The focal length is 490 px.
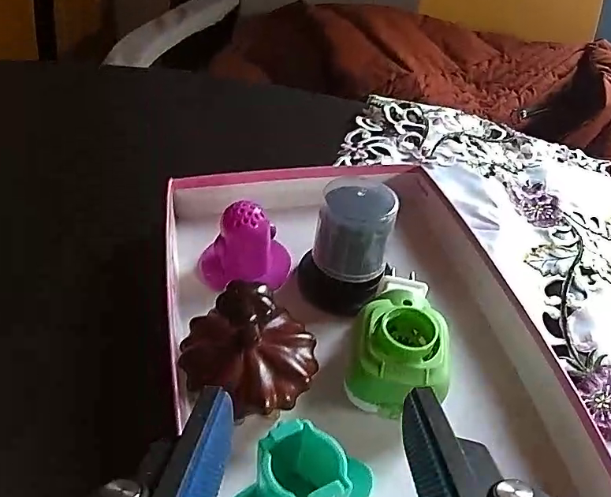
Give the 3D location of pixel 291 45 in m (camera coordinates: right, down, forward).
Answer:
(-0.026, -0.355, 0.794)

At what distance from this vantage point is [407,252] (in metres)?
0.328

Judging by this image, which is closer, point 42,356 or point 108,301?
point 42,356

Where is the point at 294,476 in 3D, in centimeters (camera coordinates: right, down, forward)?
(-0.4, 8.3, 16.3)

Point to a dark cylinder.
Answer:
[348, 248]

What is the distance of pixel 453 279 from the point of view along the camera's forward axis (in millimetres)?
309

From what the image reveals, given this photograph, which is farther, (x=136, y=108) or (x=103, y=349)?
(x=136, y=108)

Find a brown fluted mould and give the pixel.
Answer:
(249, 350)

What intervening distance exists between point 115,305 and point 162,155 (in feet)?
0.556

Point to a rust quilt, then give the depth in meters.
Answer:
(446, 66), 0.738 meters

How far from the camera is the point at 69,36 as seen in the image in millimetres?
1084

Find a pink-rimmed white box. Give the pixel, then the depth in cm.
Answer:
[525,319], 25.4 cm

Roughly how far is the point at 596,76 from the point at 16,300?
32.85 inches

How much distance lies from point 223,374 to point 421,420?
4.81 inches

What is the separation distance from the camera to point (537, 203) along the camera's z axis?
414mm

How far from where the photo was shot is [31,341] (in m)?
0.246

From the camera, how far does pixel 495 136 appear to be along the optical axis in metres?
0.475

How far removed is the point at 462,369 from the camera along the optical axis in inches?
10.14

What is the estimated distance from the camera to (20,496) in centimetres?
17.8

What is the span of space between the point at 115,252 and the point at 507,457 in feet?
0.882

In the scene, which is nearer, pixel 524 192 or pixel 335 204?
pixel 335 204
